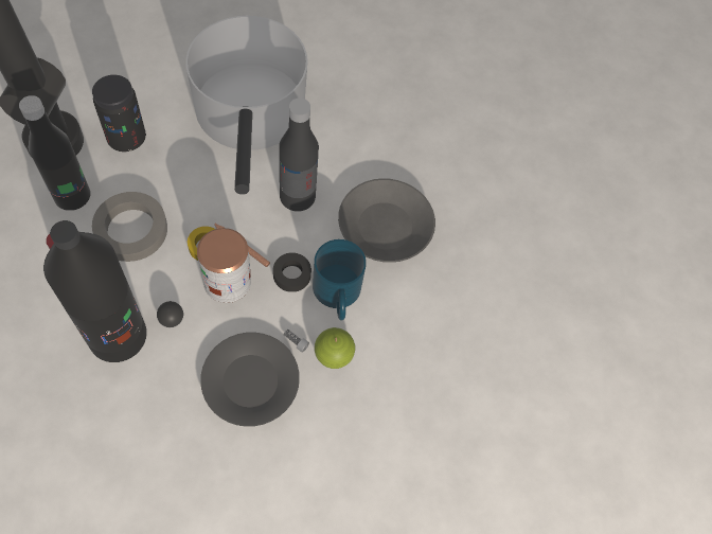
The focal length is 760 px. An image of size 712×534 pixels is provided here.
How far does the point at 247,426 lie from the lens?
1059 millimetres

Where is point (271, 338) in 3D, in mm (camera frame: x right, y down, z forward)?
(-125, 107, 1123)

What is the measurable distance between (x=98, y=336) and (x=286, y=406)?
0.28m

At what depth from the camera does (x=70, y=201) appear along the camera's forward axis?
3.908ft

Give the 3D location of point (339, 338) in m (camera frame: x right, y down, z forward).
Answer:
(-0.024, 0.103, 1.090)

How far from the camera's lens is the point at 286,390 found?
109.3cm

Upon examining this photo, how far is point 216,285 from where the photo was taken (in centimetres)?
110.4

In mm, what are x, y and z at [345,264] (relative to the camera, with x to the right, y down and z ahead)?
(-16, -4, 1195)

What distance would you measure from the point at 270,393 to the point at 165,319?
0.621 feet

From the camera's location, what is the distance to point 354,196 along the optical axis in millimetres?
1246

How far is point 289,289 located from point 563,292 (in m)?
0.43

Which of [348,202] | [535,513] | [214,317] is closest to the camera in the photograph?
[535,513]

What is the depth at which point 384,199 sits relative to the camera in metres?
1.26

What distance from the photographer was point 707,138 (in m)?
1.39

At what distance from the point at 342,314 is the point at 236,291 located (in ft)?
0.54

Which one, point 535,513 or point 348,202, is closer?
point 535,513

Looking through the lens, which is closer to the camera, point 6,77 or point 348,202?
point 6,77

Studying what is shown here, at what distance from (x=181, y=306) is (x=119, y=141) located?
0.31m

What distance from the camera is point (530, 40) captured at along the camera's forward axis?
1461 millimetres

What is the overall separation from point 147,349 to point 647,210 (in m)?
0.85

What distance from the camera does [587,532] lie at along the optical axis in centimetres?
105.0

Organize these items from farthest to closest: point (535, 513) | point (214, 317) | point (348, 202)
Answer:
point (348, 202)
point (214, 317)
point (535, 513)
